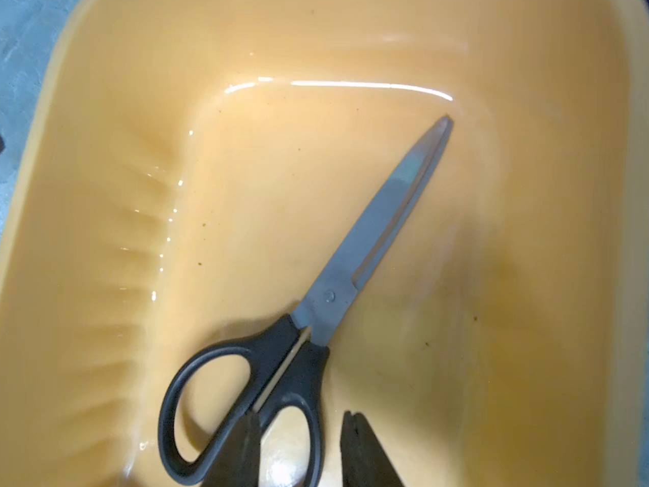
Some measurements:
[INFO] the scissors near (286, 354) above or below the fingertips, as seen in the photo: above
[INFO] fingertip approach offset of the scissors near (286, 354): 3.9 centimeters
